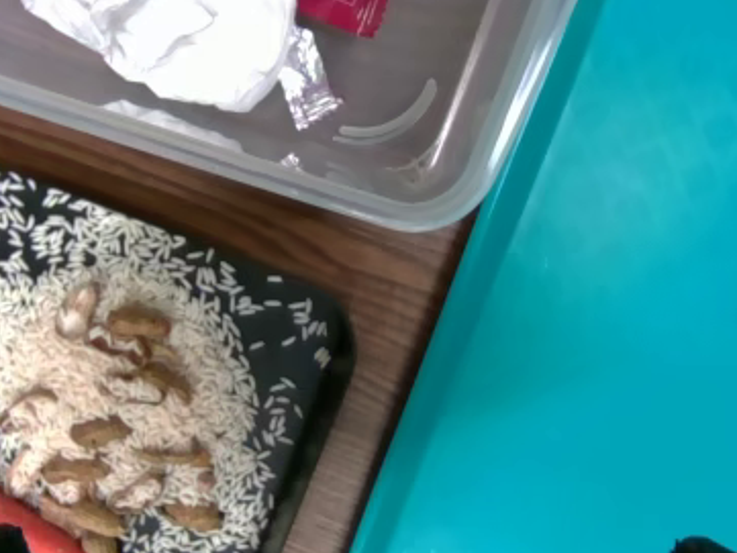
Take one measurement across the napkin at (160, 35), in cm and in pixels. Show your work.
Actual size ≈ 7.3 cm
Edges: (68, 35), (290, 35)
Apparent size = 290 − 68 = 222 px
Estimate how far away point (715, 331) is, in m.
0.26
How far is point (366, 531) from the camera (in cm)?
28.6
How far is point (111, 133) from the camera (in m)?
0.24
